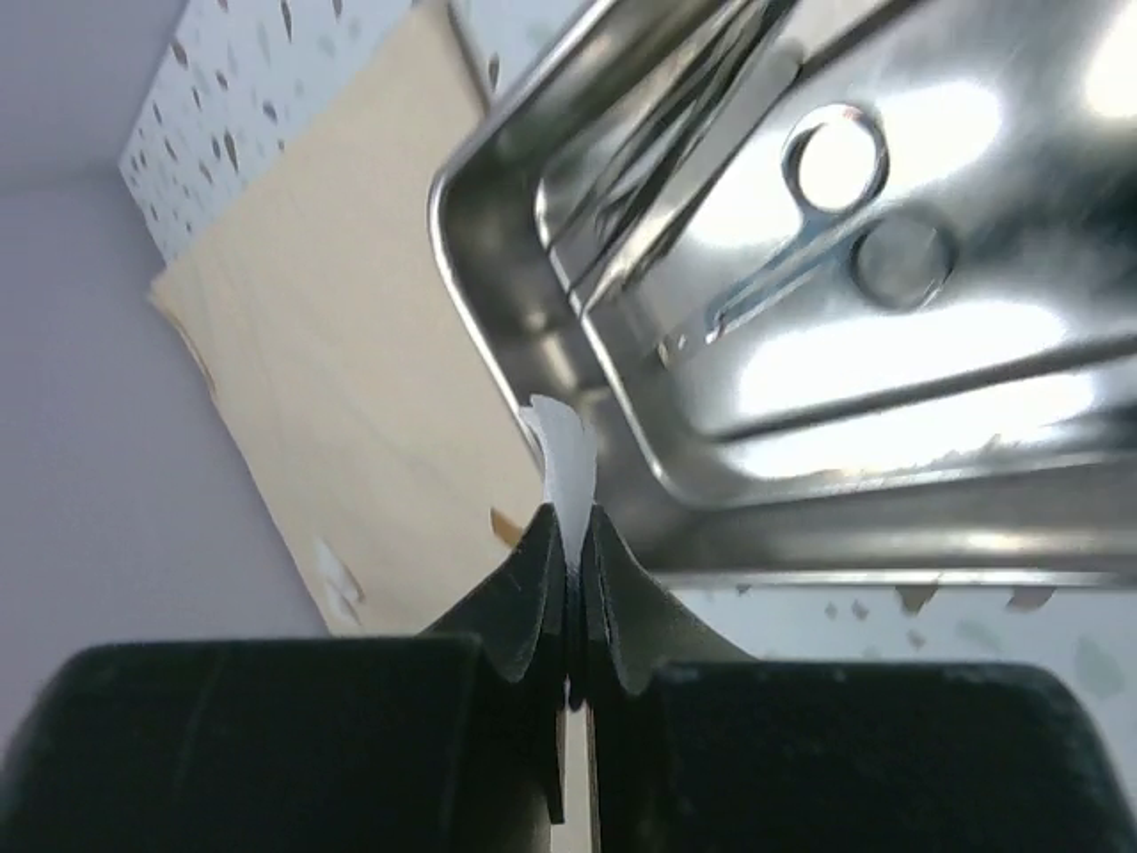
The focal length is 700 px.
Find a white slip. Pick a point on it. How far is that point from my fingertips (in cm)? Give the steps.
Where the fingertips would meet: pixel (576, 521), depth ≈ 14.9 cm
White slip: pixel (562, 454), depth ≈ 14.3 cm
Ahead = object depth - fingertip depth = 14.3 - 14.9 = -0.6 cm
Right of the fingertips ≈ -0.3 cm
Down from the fingertips ≈ -1.5 cm
Total distance = √(ahead² + right² + down²) = √((-0.6)² + (-0.3)² + (-1.5)²) = 1.6 cm
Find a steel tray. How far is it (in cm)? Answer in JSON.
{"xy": [855, 516], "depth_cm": 22.4}
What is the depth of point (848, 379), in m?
0.205
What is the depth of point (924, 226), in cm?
17.2
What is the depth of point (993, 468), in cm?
18.6
